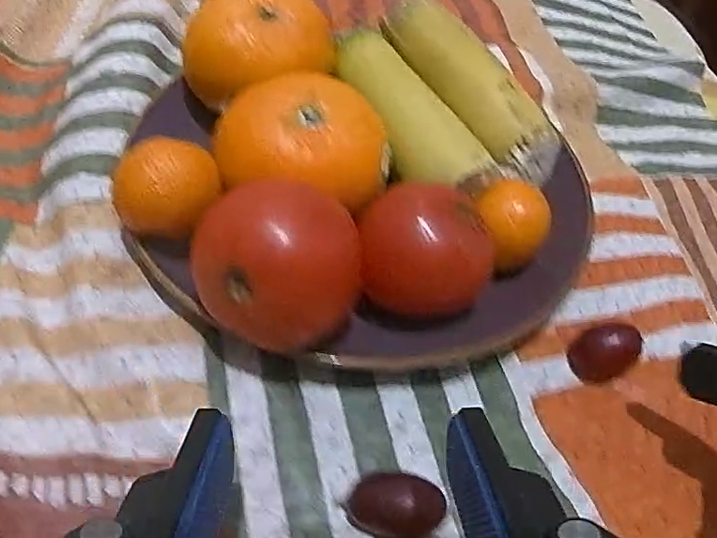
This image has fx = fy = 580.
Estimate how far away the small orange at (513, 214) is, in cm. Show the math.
Actual size ~ 3.1 cm
Endpoints: (501, 180), (530, 259)
Size in pixels = sqrt((530 - 501)**2 + (259 - 180)**2) = 84 px
Distance = focal length * actual size / size in pixels = 580 * 3.1 / 84 = 21.4 cm
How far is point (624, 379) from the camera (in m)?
0.20
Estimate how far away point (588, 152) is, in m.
0.29
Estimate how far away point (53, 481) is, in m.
0.15
